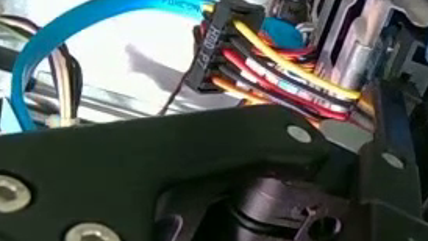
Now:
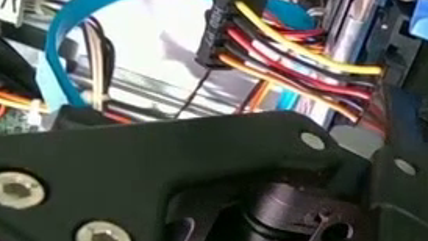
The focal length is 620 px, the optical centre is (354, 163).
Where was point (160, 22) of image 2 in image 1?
[126, 34]
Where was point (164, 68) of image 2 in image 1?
[131, 81]
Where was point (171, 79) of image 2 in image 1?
[138, 93]
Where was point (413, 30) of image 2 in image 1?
out of view
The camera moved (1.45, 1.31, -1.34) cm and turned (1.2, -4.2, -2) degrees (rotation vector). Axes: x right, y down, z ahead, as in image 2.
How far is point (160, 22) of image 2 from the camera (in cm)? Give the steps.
Same point in image 1: (126, 34)
Lens distortion: small
Without the rotation = (126, 34) rotated by (-1.2, 4.2, 2) degrees = (181, 43)
Shift in x = 181 - 160 = 21 px
Pixels from centre = 181 - 354 = -173 px
Depth = (focal length · move right - pixels from centre · move ahead) / shift = (620 · 1.45 - (-173) · (-1.34)) / 21 = (899 - 231.82) / 21 = 667.18 / 21 = 31.8 cm
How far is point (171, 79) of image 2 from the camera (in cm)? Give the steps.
Same point in image 1: (138, 93)
Lens distortion: small
Without the rotation = (138, 93) rotated by (-1.2, 4.2, 2) degrees = (190, 101)
Shift in y = 101 - 79 = 22 px
Pixels from centre = 101 - 163 = -62 px
Depth = (focal length · move down - pixels from centre · move ahead) / shift = (620 · 1.31 - (-62) · (-1.34)) / 22 = (812.2 - 83.08) / 22 = 729.12 / 22 = 33.1 cm
